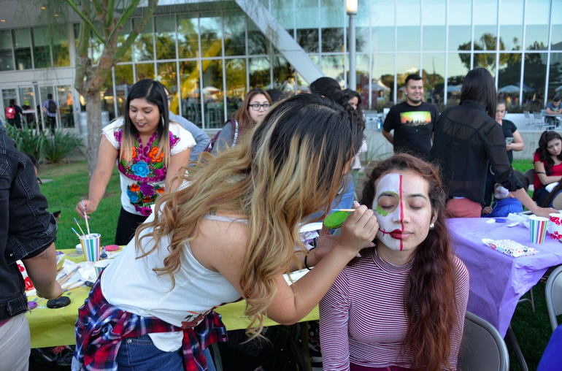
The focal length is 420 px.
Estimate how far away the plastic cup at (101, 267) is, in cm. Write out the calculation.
Edge pixels: (112, 260), (97, 277)
Real span ≈ 11.0 cm
Span in the image = √((112 - 97)² + (277 - 260)²) = 23 px
Distance = focal length · real span / span in the image = 420 · 11.0 / 23 = 200.9 cm
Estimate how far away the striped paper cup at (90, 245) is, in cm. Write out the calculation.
Edge pixels: (90, 233), (90, 261)
Real span ≈ 14.7 cm
Span in the image = 261 - 233 = 28 px
Distance = focal length · real span / span in the image = 420 · 14.7 / 28 = 220.5 cm
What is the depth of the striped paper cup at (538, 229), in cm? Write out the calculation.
Edge pixels: (538, 216), (538, 244)
Real span ≈ 15.7 cm
Span in the image = 244 - 216 = 28 px
Distance = focal length · real span / span in the image = 420 · 15.7 / 28 = 235.5 cm
